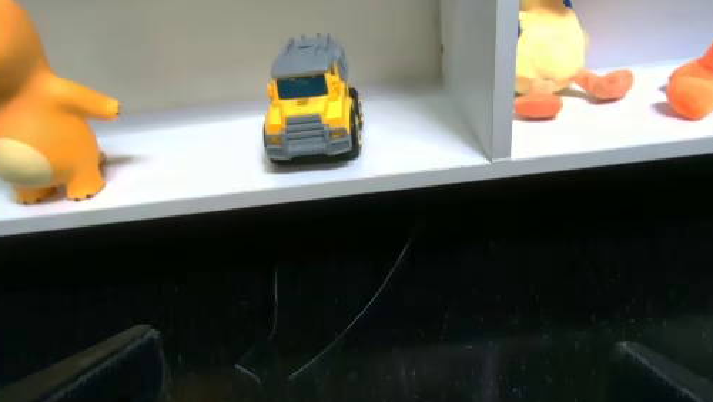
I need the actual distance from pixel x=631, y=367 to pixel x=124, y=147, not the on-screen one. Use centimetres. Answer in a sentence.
Between pixel x=631, y=367 and pixel x=124, y=147, the distance is 40.3 centimeters.
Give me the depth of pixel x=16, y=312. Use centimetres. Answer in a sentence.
The camera sees pixel x=16, y=312 at a depth of 37.3 centimeters.
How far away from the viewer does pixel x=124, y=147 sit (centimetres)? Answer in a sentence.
The photo places pixel x=124, y=147 at a depth of 39.4 centimeters.
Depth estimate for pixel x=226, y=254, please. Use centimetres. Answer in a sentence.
From the lens, pixel x=226, y=254 is about 40.6 centimeters away.
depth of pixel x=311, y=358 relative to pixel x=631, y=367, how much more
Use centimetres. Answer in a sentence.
The front-to-back separation from pixel x=631, y=367 back to pixel x=311, y=358 is 20.8 centimeters.
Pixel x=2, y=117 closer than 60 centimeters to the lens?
Yes
